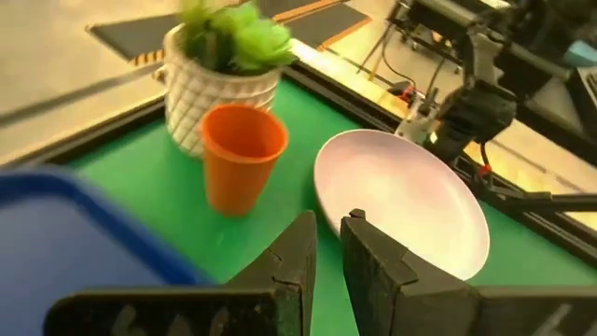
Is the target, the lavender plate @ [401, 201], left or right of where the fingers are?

right

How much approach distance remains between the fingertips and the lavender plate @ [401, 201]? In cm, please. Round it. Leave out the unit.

30

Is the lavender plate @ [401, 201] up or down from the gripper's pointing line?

down

